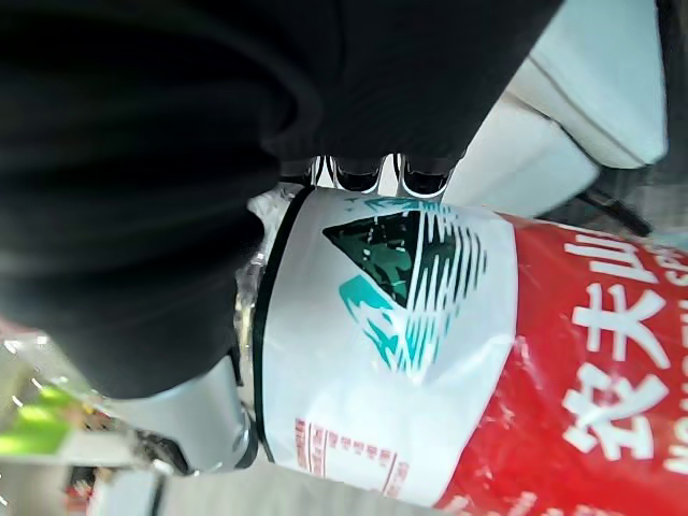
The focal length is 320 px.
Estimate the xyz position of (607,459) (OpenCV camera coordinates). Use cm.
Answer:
(6.1, 4.2, 7.1)

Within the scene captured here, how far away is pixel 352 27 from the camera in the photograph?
4.4cm

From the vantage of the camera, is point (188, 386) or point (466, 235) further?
point (466, 235)

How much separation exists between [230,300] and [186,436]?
3.5cm

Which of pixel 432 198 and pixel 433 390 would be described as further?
pixel 432 198

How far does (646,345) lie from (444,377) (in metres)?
0.047

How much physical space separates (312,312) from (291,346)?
0.010m

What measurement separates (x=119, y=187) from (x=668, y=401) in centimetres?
11.2

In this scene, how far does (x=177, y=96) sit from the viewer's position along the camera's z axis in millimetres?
39

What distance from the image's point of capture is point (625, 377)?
0.237 ft

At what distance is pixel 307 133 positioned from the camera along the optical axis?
62 millimetres

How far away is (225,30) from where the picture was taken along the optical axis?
3.8 centimetres

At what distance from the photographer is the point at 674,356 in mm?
73

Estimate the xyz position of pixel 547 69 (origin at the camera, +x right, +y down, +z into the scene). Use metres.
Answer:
(0.225, -0.213, 0.341)

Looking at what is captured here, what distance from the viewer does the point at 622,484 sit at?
0.232 feet

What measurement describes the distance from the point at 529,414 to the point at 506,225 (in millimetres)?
49

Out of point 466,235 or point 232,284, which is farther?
point 466,235

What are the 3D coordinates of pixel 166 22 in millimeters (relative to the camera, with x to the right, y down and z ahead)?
(-18, -27, 35)

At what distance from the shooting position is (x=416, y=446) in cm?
7.9

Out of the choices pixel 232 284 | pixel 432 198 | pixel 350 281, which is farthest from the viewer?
pixel 432 198

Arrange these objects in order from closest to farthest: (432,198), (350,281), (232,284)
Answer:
(232,284)
(350,281)
(432,198)

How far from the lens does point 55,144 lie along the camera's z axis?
36 millimetres
